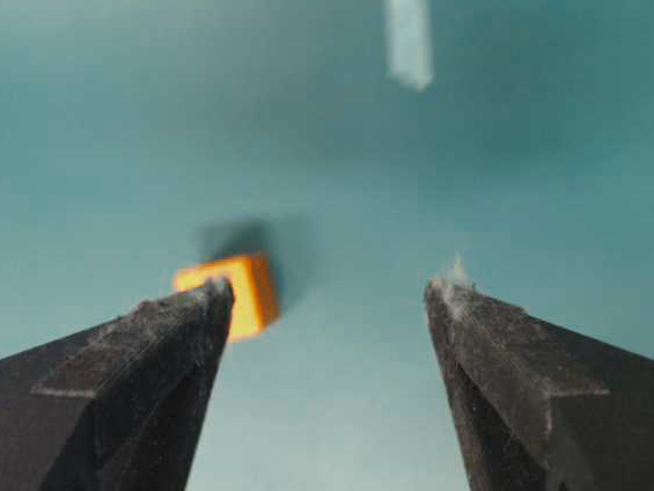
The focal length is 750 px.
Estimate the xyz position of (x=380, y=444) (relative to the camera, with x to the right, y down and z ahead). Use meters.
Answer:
(0.019, 0.070, 0.263)

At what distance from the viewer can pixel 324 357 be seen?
26.4 cm

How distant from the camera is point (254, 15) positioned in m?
0.263

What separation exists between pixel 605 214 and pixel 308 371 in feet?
0.374

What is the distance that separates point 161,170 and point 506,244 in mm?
124

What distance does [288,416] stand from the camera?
267 mm

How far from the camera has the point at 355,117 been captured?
25.9 cm

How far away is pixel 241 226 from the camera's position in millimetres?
267

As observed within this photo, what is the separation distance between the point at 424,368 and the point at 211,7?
14.6 centimetres

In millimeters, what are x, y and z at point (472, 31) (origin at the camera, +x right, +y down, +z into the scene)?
(49, -71, 252)

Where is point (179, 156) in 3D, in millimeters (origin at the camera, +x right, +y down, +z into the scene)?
(-52, -31, 269)

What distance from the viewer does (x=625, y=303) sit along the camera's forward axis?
0.247 m

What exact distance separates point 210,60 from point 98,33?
0.043m

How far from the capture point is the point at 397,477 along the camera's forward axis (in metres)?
0.262

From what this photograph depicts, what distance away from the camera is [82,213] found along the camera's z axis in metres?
0.276

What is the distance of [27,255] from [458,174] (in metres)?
0.160

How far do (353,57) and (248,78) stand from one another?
0.123 feet

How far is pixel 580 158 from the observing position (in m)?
0.247
